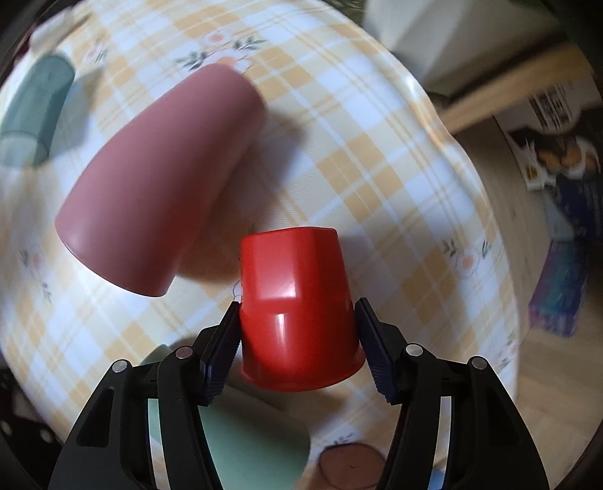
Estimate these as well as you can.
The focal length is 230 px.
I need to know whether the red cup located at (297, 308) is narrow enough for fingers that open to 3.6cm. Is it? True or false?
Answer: False
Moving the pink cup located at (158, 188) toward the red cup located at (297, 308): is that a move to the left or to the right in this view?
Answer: Right
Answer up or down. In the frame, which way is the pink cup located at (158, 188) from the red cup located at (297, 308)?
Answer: Up
